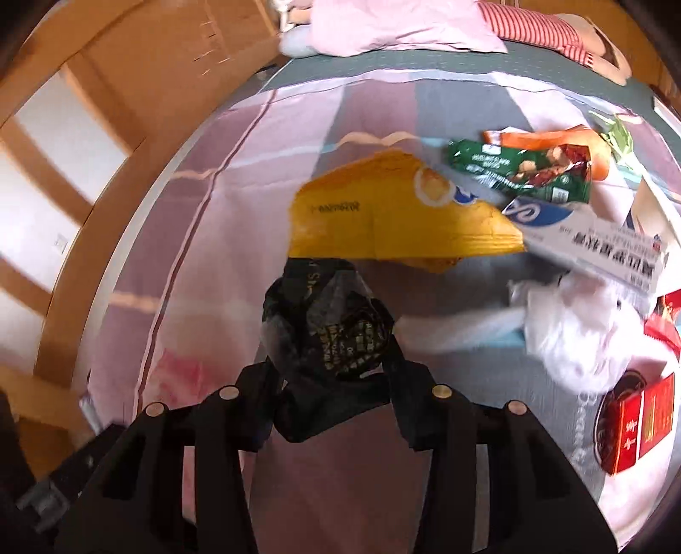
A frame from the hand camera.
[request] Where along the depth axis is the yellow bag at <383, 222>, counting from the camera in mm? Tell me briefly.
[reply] Around 103 millimetres.
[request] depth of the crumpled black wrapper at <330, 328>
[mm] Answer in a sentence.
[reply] The depth is 92 millimetres.
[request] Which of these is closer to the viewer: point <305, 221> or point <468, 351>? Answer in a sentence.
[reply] Point <305, 221> is closer to the camera.
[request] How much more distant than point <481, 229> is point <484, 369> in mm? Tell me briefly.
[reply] Just about 46 millimetres.
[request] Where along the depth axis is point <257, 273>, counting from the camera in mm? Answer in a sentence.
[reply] It's roughly 223 millimetres from the lens.
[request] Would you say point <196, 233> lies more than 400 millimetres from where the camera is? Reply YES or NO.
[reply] NO
